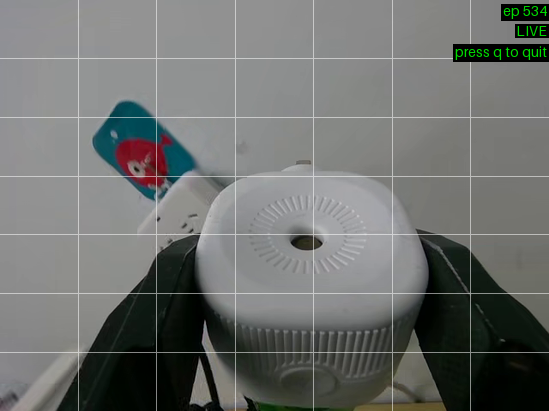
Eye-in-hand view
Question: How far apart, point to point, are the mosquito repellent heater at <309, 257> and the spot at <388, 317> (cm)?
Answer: 2.2 centimetres

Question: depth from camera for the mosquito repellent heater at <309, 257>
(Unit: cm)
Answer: 8.0 centimetres

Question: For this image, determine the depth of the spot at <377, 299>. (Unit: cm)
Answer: 6.9 centimetres

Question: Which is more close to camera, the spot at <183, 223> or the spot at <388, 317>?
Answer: the spot at <388, 317>

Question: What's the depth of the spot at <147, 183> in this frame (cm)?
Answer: 28.5 centimetres

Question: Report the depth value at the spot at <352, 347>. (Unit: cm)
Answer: 6.9 centimetres

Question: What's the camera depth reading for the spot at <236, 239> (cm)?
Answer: 8.2 centimetres

